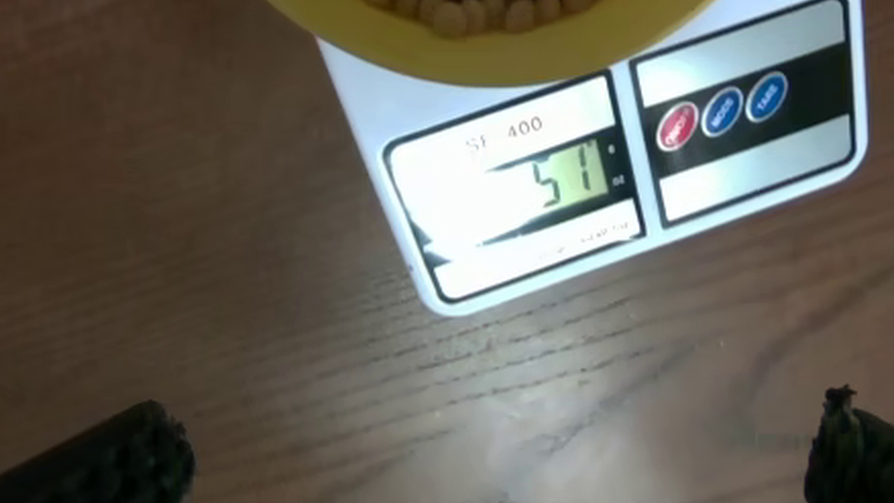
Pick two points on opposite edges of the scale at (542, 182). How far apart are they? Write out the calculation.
Real size ≈ 15.1 cm
Edge pixels: (376, 192), (860, 2)
Apparent size = √((860 - 376)² + (192 - 2)²) = 520 px
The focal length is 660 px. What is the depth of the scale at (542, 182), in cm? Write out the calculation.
Distance = focal length × real size / apparent size = 660 × 15.1 / 520 = 19.2 cm
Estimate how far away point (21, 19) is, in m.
0.18
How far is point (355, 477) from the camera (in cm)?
23.5
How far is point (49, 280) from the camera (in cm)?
20.0
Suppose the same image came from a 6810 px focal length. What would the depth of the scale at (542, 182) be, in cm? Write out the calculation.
Distance = focal length × real size / apparent size = 6810 × 15.1 / 520 = 197.8 cm
